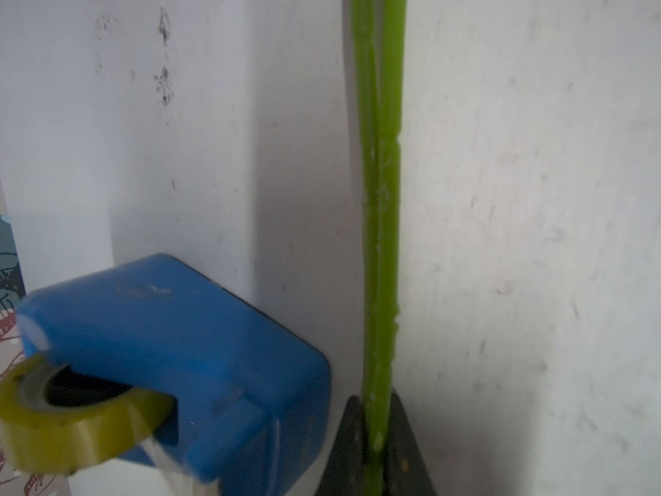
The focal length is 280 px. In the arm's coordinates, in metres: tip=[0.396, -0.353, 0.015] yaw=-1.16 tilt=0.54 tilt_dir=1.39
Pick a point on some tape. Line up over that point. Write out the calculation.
Tape: at (69, 419)
Going straight down, the gripper lands at: (378, 398)
Error right in the image ≈ -0.075 m
Error up in the image ≈ 0.005 m (as if seen from straight overhead; perspective puts the point's pixel below the landing spot)
Image right, in the arm's axes = (cos(yaw), sin(yaw)) = (cos(-1.16), sin(-1.16)) = (0.399, -0.917)
Image up, in the arm's axes = (-sin(yaw), cos(yaw)) = (0.917, 0.399)
Move = error right * image right + error up * image up = -0.075 * (0.399, -0.917) + 0.005 * (0.917, 0.399) = (-0.025, 0.071) m
Target = tip + move = (0.396, -0.353) + (-0.025, 0.071) = (0.371, -0.282) m
Length of the move = sqrt((-0.025)^2 + 0.071^2) = 0.075 m
Lined up before the move (within 0.02 m)? 0.075 >= 0.02, so no
